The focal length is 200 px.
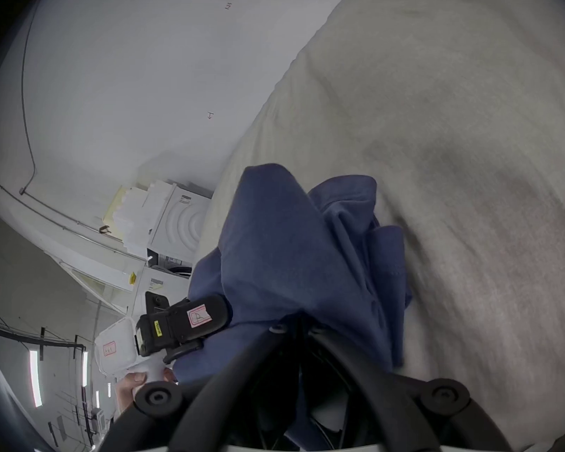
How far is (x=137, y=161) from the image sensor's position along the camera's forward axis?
4.382 feet

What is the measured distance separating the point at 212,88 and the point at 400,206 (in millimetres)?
1246

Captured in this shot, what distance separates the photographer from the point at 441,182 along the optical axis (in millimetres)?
71

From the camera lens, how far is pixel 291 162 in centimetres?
23.2

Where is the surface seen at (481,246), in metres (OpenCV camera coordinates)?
(0.074, 0.007, 0.049)

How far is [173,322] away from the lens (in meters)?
0.155

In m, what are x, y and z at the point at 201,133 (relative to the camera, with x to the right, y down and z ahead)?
(-0.548, -0.609, 1.187)

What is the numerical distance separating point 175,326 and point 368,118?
0.785 ft

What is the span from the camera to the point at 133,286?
0.899m

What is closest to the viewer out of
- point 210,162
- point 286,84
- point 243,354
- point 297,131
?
point 243,354

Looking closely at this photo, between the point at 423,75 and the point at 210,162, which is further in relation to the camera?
the point at 210,162

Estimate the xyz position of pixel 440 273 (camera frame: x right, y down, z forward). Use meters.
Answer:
(0.063, 0.020, 0.063)

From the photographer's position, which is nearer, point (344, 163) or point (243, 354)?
point (243, 354)

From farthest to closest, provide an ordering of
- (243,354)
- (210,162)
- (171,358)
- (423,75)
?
(210,162), (171,358), (423,75), (243,354)

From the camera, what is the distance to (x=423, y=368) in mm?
54

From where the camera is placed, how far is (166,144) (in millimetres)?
1241

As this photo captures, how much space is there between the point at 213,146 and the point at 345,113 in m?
1.310

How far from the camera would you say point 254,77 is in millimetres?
889

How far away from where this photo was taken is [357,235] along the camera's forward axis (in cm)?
9.8

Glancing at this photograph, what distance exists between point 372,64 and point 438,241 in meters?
0.183

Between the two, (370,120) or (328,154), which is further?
(328,154)

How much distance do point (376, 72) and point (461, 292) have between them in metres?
0.186

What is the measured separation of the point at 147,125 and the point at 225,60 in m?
0.715
